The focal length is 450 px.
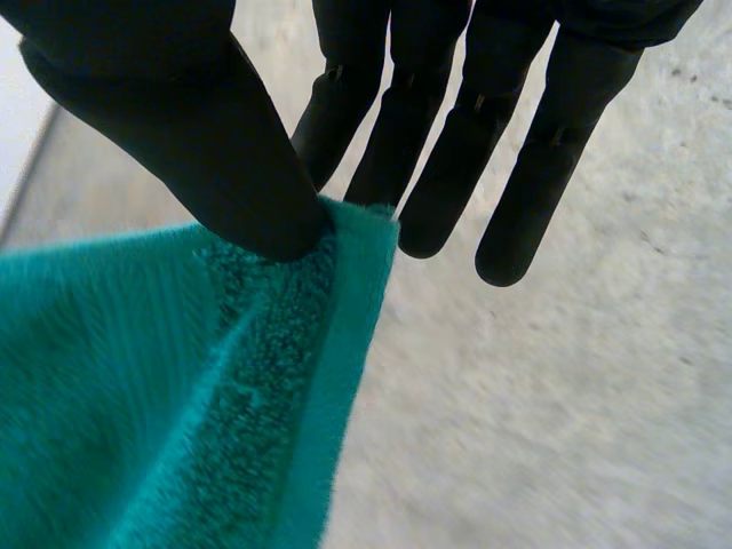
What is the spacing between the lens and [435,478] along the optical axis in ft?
1.968

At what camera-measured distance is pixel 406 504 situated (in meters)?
0.605

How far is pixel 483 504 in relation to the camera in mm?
580
